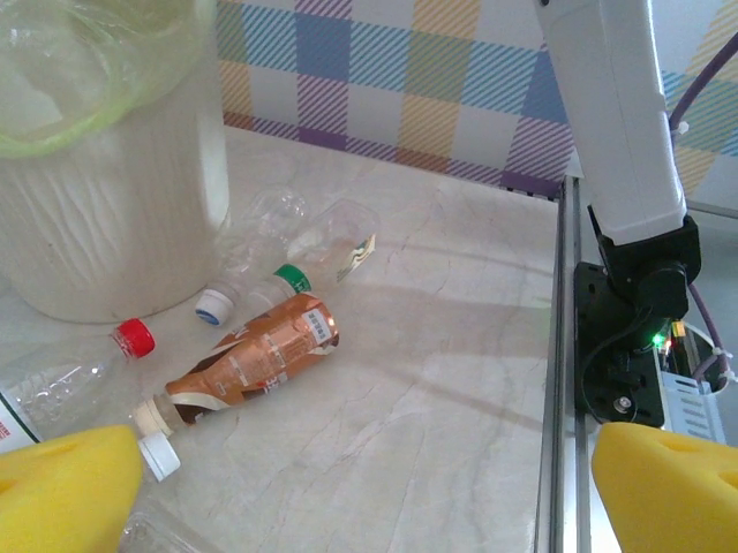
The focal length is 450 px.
State the lateral offset of the brown-labelled bottle seen at 248,364 with respect to the gripper tips. I need it in centimeters. No need to be exact. Spell it out. left by nine centimetres
State the lateral offset of the bin seen at 105,232 with respect to the gripper tips. I need it in centimeters. No need to be exact. Spell it out. left by twenty centimetres
In the approach direction, what's the distance between the fingertips and the brown-labelled bottle seen at 248,364? I need it in centimeters. No need to be exact. Spell it out. twenty-one centimetres
